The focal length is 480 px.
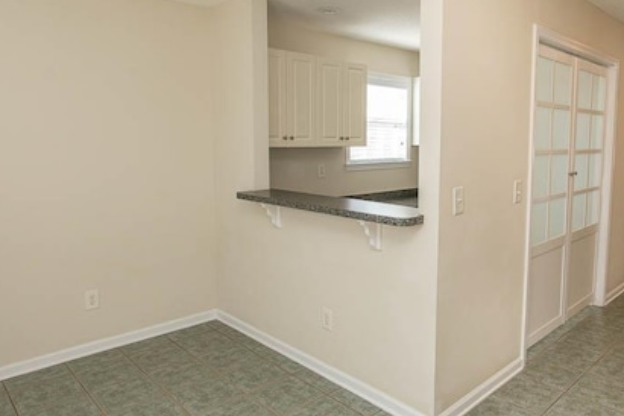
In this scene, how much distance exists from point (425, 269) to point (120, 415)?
1738 mm

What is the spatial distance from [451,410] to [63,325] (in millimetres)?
2451

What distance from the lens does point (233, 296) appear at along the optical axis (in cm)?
376

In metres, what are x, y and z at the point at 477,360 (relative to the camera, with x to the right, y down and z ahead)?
(0.90, 0.82, 2.55)

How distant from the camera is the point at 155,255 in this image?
3620mm

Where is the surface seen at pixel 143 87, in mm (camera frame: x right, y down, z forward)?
(-1127, -823, 3407)

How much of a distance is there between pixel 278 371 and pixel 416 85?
11.6ft

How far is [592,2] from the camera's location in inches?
122

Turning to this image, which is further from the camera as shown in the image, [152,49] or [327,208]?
[152,49]

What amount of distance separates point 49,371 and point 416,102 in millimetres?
4081

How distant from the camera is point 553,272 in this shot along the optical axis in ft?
10.9

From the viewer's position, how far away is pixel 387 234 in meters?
2.43

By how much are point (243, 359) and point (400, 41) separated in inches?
129

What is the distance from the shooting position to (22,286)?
10.3 ft

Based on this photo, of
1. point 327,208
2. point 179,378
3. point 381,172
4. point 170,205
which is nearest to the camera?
point 327,208

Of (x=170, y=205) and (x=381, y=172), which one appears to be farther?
(x=381, y=172)

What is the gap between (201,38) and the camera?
3.61 metres

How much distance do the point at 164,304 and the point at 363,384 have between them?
1712 millimetres

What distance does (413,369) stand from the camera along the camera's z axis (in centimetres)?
239

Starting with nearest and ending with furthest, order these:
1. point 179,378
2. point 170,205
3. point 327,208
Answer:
point 327,208
point 179,378
point 170,205

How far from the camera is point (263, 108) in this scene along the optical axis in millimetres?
3415

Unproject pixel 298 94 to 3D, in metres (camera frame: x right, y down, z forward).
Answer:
(-0.10, -0.89, 3.82)

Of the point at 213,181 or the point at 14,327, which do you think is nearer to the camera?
the point at 14,327
